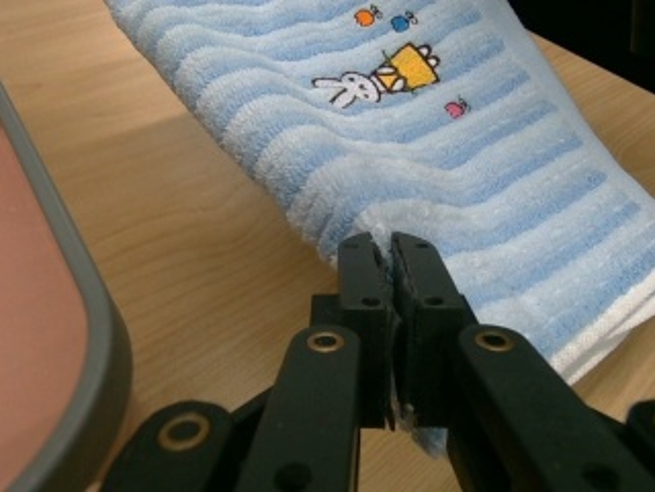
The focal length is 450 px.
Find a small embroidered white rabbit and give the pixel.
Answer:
(346, 93)

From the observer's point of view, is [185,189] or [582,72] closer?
[185,189]

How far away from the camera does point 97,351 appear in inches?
3.32

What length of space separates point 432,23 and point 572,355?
14.9 cm

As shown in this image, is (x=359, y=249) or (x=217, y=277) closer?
(x=359, y=249)

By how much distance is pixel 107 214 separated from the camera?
8.85 inches

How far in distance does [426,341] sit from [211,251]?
0.155 meters

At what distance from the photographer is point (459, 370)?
70 mm

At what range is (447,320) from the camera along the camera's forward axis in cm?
7.8

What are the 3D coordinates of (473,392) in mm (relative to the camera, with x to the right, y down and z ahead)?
(21, 21, 64)

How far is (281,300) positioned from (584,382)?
0.136 meters

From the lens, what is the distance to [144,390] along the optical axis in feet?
0.561

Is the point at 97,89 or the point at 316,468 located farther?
the point at 97,89

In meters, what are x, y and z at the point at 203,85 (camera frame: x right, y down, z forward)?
(-0.041, -0.053, 0.148)

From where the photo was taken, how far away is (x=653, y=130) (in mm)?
314

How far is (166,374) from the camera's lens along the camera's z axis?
0.176 m

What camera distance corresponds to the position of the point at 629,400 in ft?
0.601

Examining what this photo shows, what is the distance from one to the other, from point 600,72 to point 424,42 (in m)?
0.257
